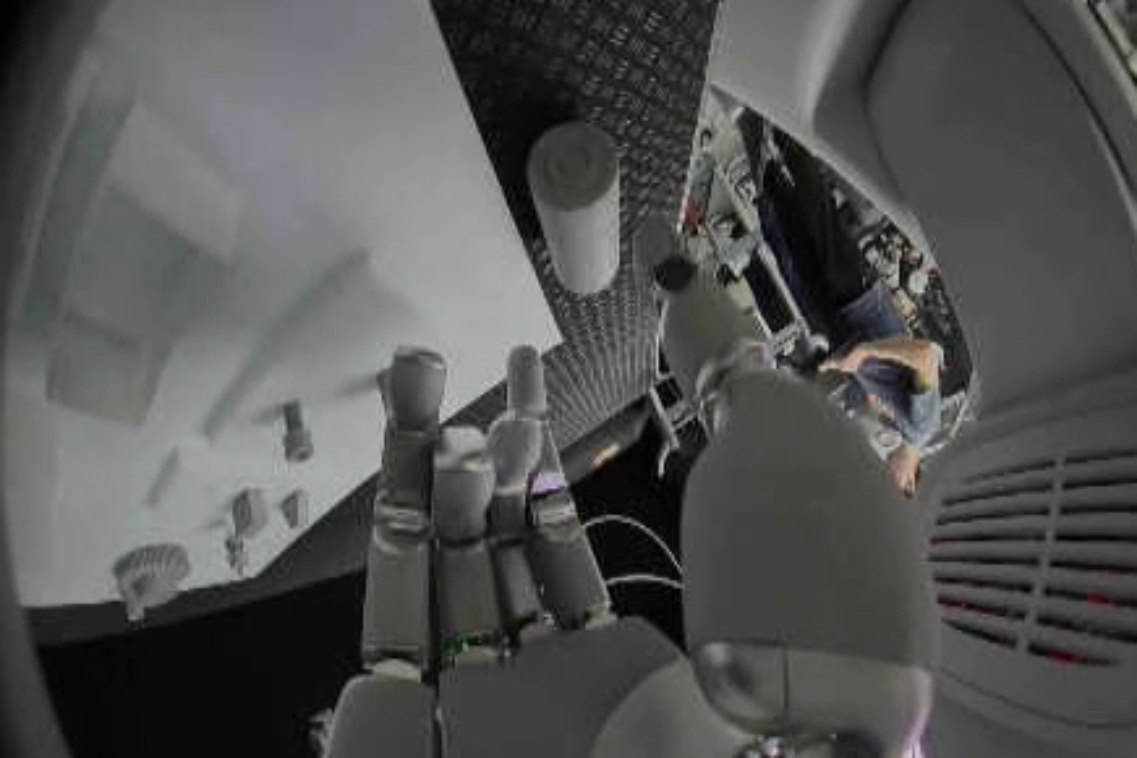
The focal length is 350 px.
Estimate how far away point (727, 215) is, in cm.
198.0
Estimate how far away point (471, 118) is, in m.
0.09
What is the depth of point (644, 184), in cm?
16.7
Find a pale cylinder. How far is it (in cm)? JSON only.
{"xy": [576, 197], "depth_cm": 10.9}
